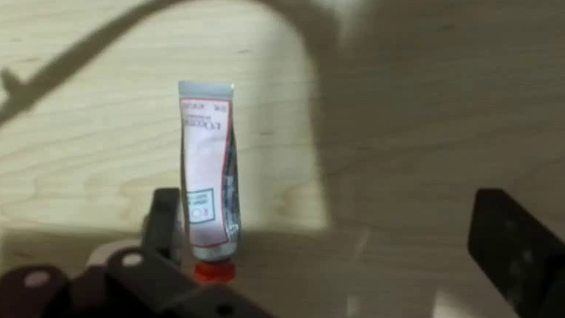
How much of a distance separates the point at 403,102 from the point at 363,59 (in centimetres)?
2.4

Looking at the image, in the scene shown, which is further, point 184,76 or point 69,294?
point 184,76

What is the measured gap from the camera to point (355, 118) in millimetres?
222

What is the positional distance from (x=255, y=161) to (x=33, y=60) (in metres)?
0.100

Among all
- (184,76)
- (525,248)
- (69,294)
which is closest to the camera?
(69,294)

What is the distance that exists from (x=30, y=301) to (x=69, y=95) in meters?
0.137

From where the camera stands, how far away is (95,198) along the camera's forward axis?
0.226 metres

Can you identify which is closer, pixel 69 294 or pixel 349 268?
pixel 69 294

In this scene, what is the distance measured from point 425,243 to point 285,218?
61 mm

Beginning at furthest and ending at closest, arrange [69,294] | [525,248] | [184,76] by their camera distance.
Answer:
[184,76], [525,248], [69,294]

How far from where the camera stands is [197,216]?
0.204 meters

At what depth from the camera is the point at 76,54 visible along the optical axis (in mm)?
212

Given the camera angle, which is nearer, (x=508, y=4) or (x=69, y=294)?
(x=69, y=294)

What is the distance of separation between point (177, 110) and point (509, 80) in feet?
0.441

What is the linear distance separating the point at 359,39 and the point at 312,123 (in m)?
0.038

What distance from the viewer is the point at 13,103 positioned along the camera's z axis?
214mm

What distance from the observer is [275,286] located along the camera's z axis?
239 millimetres

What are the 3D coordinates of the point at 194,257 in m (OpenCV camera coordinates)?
(-0.038, 0.042, 0.227)

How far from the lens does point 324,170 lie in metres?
0.228

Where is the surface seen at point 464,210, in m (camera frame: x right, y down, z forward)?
(0.076, 0.022, 0.237)

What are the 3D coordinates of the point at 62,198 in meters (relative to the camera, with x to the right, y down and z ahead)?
(-0.095, 0.017, 0.225)

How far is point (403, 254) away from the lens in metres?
0.239

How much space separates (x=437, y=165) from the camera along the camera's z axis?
0.755ft
